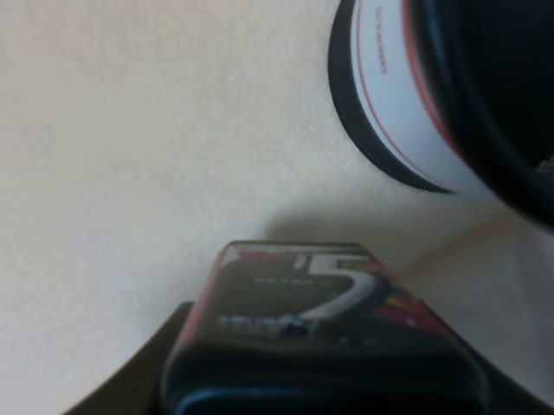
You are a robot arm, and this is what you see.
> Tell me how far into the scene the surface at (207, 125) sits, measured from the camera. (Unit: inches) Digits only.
6.6
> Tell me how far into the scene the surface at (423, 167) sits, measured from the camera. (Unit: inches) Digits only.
5.0
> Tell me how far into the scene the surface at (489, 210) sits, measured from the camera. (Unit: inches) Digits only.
6.9
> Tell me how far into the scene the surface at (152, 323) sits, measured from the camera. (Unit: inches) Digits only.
6.9
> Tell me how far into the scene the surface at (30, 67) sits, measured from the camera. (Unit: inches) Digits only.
6.4
